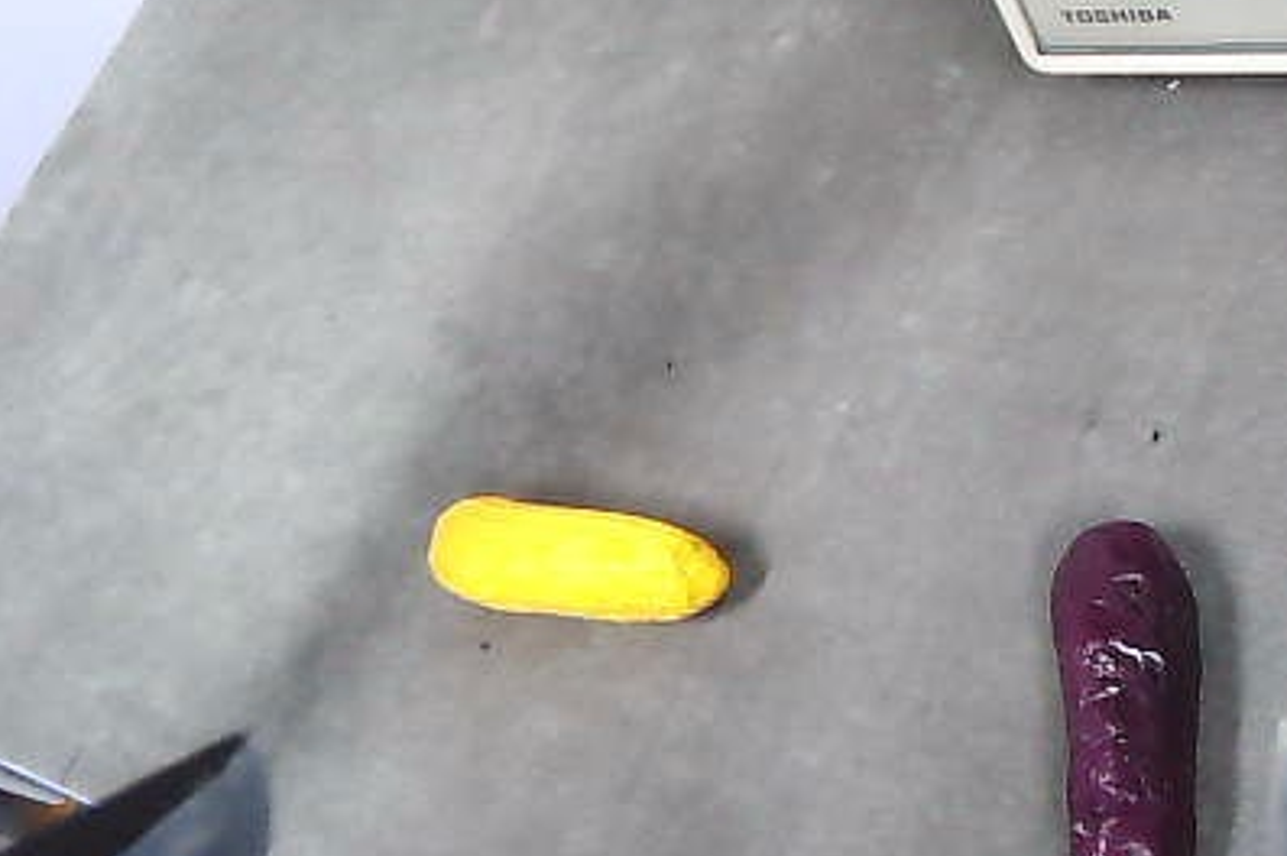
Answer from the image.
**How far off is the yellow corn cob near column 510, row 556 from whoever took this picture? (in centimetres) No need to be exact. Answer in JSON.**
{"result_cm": 55}

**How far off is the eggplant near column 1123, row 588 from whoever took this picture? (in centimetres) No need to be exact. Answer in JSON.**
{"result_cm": 44}

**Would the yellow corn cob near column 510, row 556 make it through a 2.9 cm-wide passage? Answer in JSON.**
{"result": false}

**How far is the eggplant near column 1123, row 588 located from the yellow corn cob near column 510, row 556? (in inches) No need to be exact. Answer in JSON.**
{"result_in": 9}

